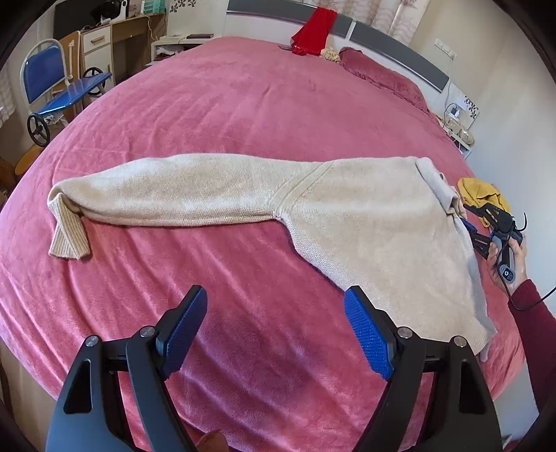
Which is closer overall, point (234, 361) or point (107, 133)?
point (234, 361)

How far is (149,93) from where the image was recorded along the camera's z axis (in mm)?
373

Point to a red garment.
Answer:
(312, 31)

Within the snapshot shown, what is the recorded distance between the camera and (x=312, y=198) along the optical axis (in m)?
0.277

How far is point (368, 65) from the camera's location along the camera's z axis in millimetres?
988

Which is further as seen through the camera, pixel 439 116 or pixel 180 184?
pixel 439 116

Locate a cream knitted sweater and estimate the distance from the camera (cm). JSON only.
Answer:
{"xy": [364, 223], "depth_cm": 28.0}

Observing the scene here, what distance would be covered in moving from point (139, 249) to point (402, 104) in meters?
1.272

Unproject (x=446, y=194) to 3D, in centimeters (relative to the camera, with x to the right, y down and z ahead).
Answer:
(39.1, -8.4, 36.0)

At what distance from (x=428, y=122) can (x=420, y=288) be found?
114.1cm

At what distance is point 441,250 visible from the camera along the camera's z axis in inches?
11.80

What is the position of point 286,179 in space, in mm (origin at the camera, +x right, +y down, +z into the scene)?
(18, -71, 283)

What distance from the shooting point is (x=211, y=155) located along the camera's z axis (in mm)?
264

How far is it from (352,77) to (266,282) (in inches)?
45.68

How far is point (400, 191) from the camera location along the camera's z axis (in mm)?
348

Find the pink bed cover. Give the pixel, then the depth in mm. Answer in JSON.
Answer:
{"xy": [243, 103], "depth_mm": 392}

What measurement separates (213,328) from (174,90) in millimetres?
514

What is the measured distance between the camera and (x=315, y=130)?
0.386 meters

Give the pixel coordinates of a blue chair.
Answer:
(52,79)

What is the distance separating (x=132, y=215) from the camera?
209 mm

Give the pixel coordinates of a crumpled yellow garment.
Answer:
[480, 194]

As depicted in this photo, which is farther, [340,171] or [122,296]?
[340,171]

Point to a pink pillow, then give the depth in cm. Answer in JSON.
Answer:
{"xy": [383, 77], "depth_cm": 98.2}
